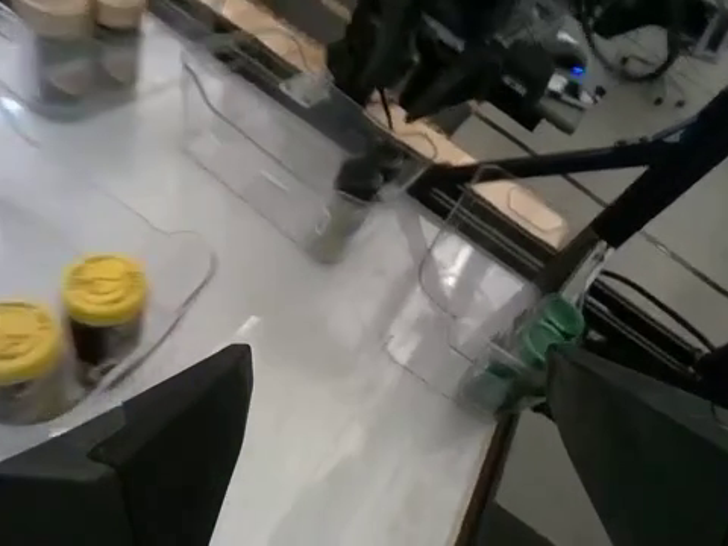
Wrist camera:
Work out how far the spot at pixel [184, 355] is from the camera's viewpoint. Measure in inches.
16.0in.

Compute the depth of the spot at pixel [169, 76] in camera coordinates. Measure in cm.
61.5cm.

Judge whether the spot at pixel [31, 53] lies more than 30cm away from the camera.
Yes.

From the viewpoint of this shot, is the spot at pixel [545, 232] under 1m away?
Yes.

